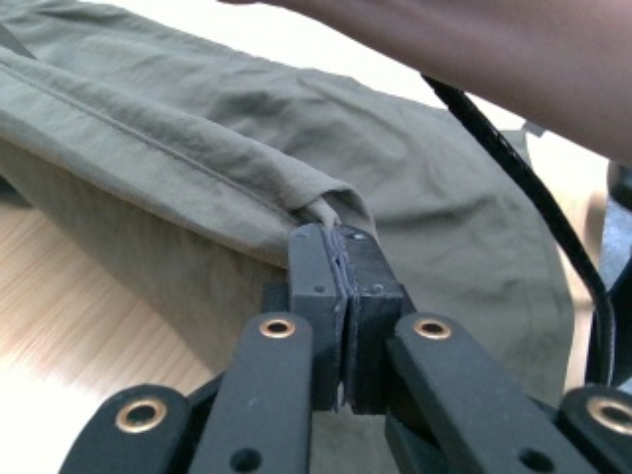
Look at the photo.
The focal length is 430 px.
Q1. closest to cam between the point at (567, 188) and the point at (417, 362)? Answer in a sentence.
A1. The nearer to the camera, of the point at (567, 188) and the point at (417, 362), is the point at (417, 362).

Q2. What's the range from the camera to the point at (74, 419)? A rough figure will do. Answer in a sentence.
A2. In camera coordinates, the point at (74, 419) has a depth of 203 mm.

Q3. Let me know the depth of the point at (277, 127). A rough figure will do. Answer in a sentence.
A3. In this image, the depth of the point at (277, 127) is roughly 334 mm.

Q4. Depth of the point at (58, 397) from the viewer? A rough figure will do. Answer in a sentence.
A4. Along the camera's viewing axis, the point at (58, 397) is 207 mm out.

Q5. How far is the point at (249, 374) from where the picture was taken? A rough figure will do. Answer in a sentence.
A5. From the lens, the point at (249, 374) is about 62 mm away.

